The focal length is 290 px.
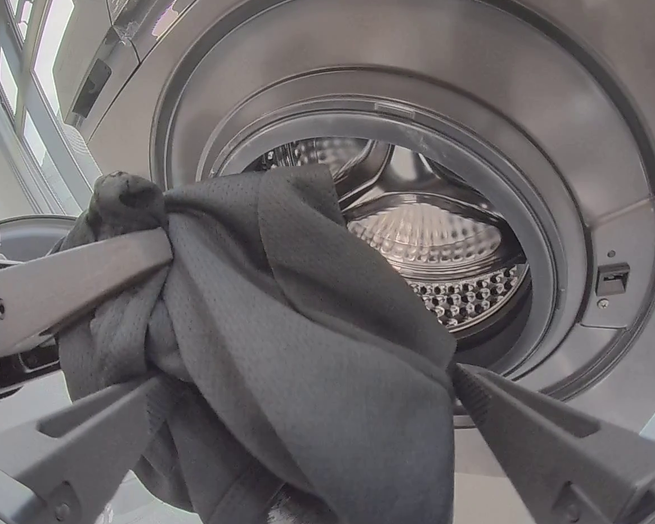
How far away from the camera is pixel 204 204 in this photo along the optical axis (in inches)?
3.50

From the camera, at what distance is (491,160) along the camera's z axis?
0.143 m

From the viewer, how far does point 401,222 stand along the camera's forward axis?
545 millimetres

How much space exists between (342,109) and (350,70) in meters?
0.023

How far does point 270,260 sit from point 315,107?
4.66 inches

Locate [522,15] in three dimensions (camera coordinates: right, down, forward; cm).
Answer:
(8.9, -10.4, 8.7)

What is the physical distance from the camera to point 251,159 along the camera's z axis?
0.207 meters

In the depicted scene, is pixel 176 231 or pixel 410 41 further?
pixel 410 41

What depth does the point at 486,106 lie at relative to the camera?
0.127 m

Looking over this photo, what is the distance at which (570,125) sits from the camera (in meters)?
0.112

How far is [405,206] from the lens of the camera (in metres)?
0.528

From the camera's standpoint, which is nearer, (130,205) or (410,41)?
(130,205)

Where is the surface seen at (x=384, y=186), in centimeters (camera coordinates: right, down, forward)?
(10.4, -13.5, 51.4)

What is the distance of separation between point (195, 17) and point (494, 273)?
53.9 cm

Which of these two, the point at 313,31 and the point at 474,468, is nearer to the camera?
the point at 313,31

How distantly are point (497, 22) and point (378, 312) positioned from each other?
0.445 ft

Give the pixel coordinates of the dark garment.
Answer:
(277, 296)

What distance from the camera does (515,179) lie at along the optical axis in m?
0.144
